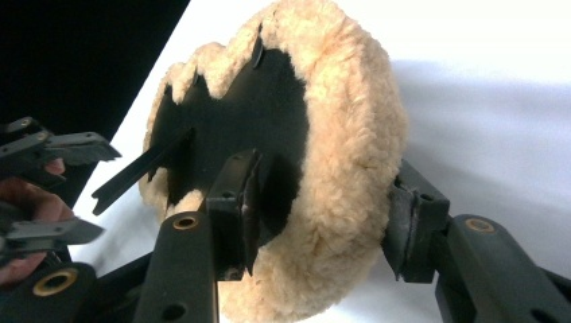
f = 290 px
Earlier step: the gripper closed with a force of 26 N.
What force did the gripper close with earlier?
It closed with a force of 26 N.

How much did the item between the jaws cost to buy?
I can't tell its price from the photo.

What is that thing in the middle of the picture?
It's a fluffy, beige fleece-like item with a black area inside, though I can't say exactly what it's for.

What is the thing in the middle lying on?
On a white surface.

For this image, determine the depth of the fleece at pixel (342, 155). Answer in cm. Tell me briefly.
7.8 centimeters.

